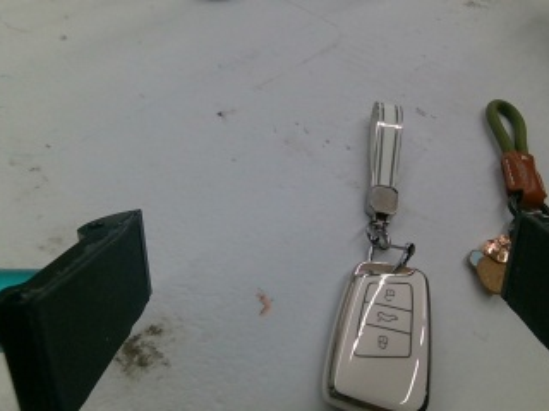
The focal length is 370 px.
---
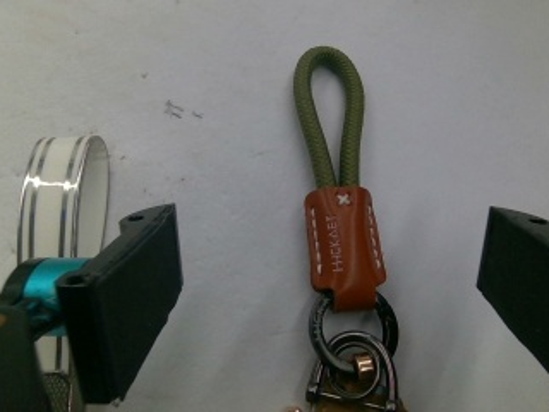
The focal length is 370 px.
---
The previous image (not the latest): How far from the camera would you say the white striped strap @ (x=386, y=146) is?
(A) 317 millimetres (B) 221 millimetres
B

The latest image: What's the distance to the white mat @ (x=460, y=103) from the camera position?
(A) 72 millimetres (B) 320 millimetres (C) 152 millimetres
C

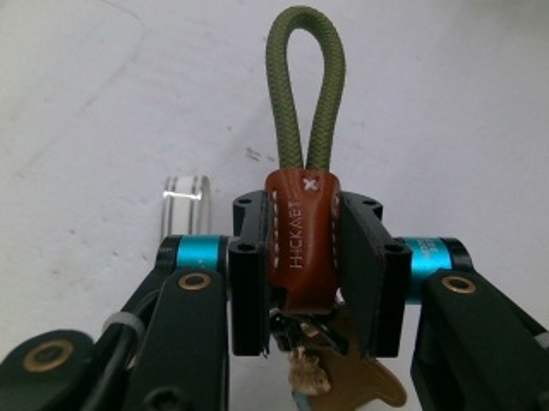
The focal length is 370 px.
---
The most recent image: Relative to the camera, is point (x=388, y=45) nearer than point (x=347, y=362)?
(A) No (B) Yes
A

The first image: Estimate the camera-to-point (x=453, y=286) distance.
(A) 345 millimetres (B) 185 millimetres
B

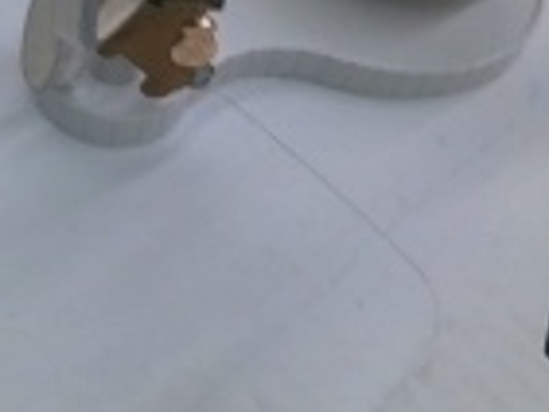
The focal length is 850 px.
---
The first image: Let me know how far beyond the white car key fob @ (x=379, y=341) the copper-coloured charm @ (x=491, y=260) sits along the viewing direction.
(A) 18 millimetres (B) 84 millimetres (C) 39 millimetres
C

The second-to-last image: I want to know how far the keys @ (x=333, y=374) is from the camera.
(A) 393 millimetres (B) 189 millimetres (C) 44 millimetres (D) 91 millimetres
D

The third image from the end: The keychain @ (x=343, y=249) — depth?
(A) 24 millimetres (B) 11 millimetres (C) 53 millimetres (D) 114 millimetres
D

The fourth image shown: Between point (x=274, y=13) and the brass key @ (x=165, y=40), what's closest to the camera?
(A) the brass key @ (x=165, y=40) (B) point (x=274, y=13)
A

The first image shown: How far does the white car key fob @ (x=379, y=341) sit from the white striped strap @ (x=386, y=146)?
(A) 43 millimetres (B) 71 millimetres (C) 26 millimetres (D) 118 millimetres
D

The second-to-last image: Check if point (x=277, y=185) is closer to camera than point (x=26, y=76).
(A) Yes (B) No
A

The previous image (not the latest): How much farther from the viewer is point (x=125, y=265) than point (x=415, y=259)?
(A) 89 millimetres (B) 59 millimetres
A

